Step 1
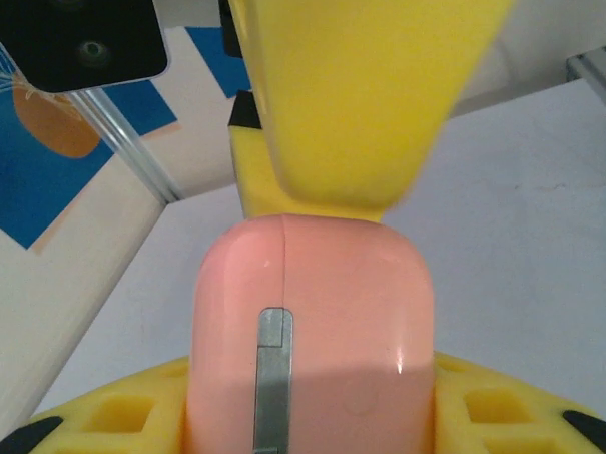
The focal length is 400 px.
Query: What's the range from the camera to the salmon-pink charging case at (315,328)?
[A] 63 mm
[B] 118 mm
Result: [A] 63 mm
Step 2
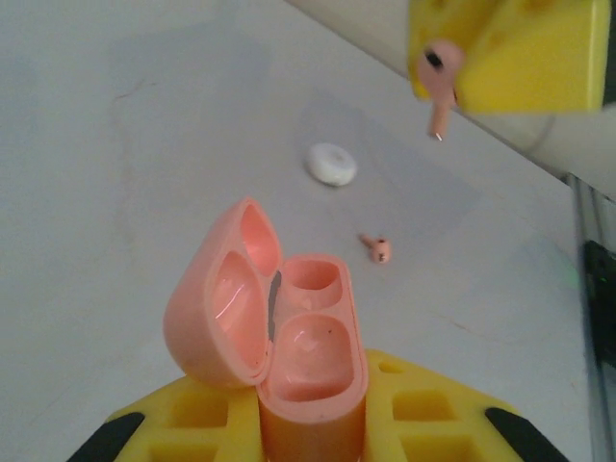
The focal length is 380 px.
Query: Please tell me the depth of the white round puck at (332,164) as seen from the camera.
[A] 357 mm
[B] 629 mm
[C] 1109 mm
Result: [A] 357 mm
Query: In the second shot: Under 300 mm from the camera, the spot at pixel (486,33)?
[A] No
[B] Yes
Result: [B] Yes
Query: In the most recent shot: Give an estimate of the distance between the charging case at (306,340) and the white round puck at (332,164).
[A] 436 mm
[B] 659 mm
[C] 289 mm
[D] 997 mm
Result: [C] 289 mm
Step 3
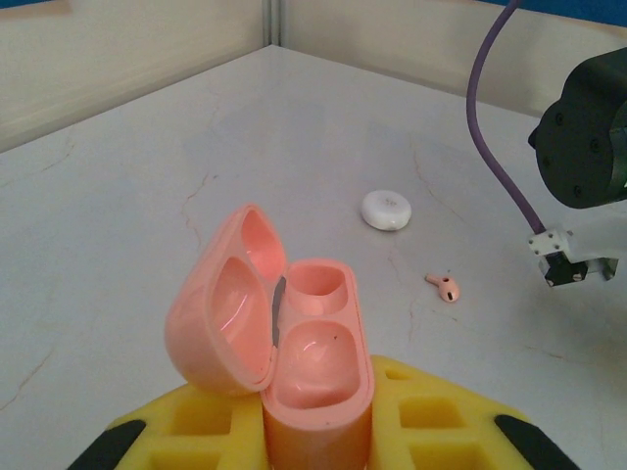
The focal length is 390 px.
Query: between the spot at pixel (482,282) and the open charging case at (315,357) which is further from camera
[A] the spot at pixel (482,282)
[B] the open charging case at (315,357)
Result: [A] the spot at pixel (482,282)
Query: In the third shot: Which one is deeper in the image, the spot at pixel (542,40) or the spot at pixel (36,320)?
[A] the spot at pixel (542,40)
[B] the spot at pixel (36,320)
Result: [A] the spot at pixel (542,40)
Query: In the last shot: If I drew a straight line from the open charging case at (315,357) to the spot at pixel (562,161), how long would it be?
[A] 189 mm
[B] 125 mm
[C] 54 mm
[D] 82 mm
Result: [A] 189 mm
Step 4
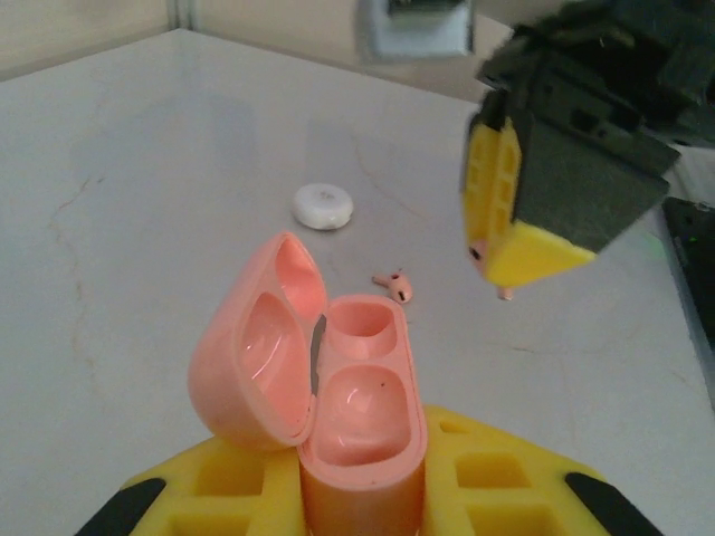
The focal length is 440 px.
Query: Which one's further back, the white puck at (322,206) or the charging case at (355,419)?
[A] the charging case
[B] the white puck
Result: [B] the white puck
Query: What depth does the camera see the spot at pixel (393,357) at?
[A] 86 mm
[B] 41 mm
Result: [A] 86 mm
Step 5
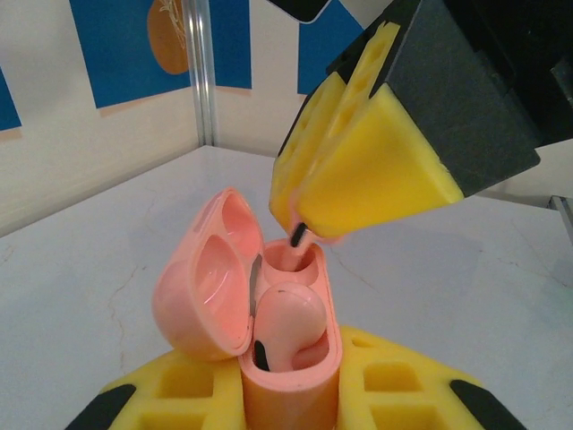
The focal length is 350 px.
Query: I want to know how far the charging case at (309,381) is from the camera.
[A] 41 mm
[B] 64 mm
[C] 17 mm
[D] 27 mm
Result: [B] 64 mm
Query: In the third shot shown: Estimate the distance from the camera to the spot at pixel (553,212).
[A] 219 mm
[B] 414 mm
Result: [B] 414 mm
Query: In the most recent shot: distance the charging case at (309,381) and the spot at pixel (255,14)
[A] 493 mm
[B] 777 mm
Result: [B] 777 mm
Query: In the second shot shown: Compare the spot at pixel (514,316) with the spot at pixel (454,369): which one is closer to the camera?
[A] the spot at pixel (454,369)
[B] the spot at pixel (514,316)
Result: [A] the spot at pixel (454,369)
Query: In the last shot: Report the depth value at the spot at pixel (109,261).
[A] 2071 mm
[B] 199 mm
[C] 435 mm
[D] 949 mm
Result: [C] 435 mm
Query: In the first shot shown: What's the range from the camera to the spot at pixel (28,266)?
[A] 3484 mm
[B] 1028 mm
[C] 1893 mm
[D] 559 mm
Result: [D] 559 mm
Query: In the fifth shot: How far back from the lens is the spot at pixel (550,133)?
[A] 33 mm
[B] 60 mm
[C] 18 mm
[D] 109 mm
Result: [D] 109 mm
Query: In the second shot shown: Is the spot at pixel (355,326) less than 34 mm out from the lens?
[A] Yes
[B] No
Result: [B] No
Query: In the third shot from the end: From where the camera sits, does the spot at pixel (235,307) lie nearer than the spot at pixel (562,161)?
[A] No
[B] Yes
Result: [B] Yes
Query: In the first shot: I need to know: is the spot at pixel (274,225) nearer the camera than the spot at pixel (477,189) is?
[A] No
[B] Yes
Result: [B] Yes
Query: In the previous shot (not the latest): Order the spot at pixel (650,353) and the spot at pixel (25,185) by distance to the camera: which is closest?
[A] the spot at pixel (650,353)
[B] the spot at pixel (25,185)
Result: [A] the spot at pixel (650,353)
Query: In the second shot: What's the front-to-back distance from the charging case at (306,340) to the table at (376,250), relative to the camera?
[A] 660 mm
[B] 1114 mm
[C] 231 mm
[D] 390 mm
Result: [C] 231 mm
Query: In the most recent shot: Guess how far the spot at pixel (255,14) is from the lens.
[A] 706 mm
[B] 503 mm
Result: [A] 706 mm
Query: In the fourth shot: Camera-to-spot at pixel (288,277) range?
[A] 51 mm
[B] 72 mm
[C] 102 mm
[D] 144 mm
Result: [C] 102 mm
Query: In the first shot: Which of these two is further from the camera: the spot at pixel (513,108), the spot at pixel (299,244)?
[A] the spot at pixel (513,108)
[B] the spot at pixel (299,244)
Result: [A] the spot at pixel (513,108)
